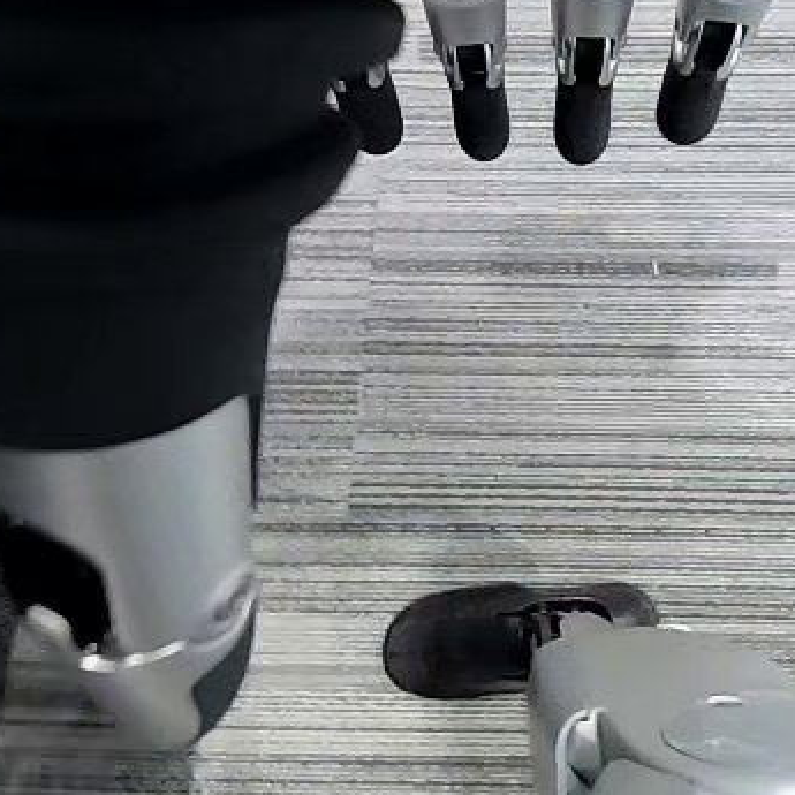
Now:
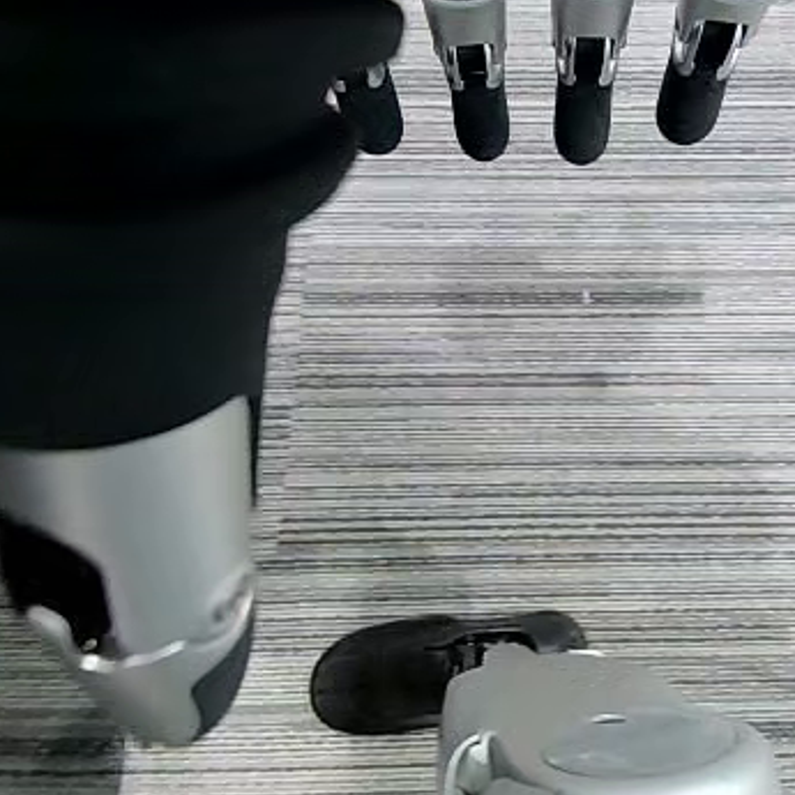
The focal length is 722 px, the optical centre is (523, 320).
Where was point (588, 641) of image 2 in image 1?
[660, 615]
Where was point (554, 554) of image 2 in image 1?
[624, 526]
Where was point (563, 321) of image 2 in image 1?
[631, 292]
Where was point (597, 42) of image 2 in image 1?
on the gripper
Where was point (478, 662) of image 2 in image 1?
[555, 631]
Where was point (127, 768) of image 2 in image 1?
hidden
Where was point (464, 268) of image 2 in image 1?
[529, 236]
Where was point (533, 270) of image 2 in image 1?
[599, 240]
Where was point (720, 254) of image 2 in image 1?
out of view
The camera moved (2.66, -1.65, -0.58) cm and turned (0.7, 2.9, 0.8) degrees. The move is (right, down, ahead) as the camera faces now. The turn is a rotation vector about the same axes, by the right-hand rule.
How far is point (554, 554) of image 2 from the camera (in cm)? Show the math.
Same point in image 1: (624, 526)
Lens distortion: small
Without the rotation = (624, 526) rotated by (-0.7, -2.9, -0.8) degrees = (590, 533)
Shift in x = 590 - 554 = 36 px
Pixels from centre = 590 - 523 = 67 px
Depth = (focal length * move right - pixels from centre * move ahead) / shift = (722 * 2.66 - 67 * (-0.58)) / 36 = (1920.52 - (-38.86)) / 36 = 1959.38 / 36 = 54.4 cm
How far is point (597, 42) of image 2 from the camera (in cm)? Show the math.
Same point in image 1: it moves with the camera, so can't triangulate
Estimated depth ~ 16.7 cm
